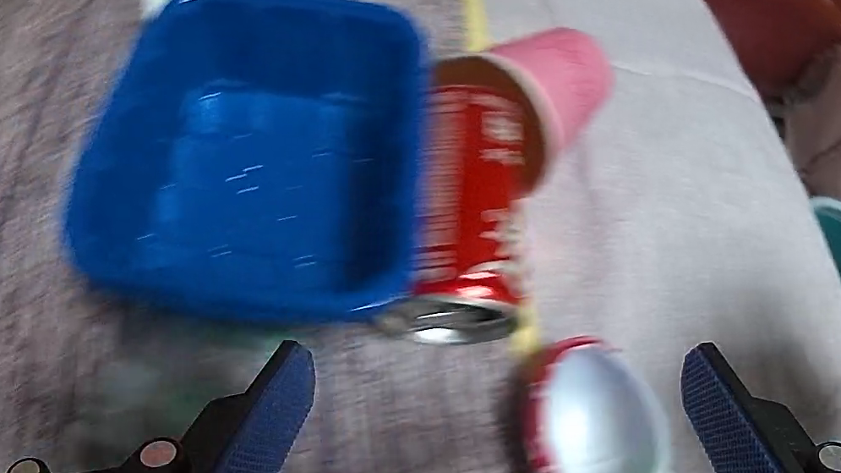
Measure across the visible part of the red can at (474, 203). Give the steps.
True size ≈ 10.4 cm
Endpoints: (442, 343), (501, 93)
Size in pixels = √((501 - 442)² + (343 - 93)²) = 257 px
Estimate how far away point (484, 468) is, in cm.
18.5
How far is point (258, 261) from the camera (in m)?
0.197
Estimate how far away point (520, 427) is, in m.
0.198
